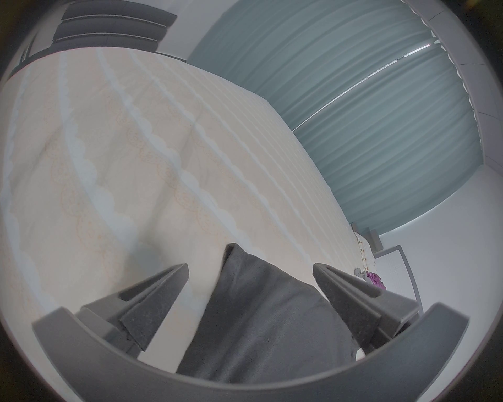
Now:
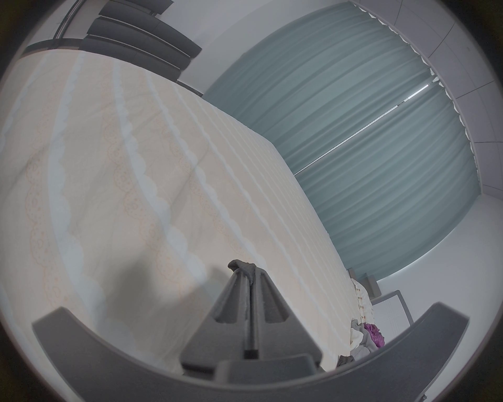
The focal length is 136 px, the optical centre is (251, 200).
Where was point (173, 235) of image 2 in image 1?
[185, 176]
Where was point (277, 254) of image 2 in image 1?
[278, 196]
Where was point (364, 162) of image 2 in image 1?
[364, 115]
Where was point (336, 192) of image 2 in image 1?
[336, 146]
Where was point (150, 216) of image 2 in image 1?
[164, 163]
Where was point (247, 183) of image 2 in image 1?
[244, 136]
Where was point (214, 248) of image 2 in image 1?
[221, 186]
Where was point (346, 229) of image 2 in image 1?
[348, 183]
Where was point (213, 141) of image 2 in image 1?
[206, 101]
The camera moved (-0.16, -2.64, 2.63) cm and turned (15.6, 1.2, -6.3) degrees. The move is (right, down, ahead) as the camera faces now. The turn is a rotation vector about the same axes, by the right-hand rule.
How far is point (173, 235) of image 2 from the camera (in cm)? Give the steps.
In image 1: (185, 176)
Lens distortion: too large to triangulate
Estimated depth ≈ 10.5 cm
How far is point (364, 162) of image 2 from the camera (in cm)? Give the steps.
In image 1: (364, 115)
Lens distortion: too large to triangulate
Estimated depth ≈ 103.8 cm
